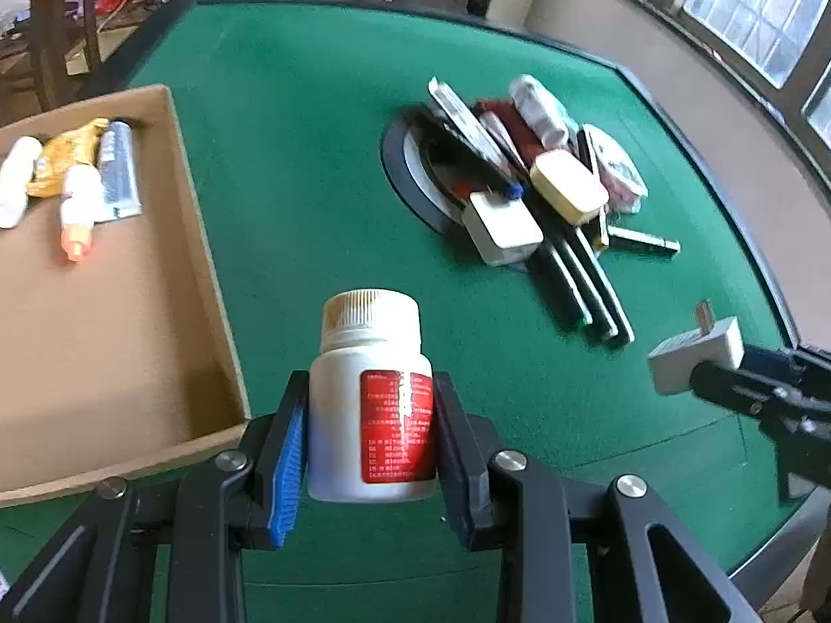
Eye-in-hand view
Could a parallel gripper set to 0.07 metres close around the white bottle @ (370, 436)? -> Yes.
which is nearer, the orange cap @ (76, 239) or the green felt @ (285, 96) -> The orange cap.
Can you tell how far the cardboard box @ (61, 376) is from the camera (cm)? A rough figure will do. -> Approx. 18 centimetres.
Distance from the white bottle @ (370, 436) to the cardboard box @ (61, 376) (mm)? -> Approx. 201 millimetres.
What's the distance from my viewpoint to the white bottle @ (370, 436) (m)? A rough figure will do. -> Approx. 0.09 metres.
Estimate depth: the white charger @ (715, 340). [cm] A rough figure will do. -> Approx. 13 centimetres.
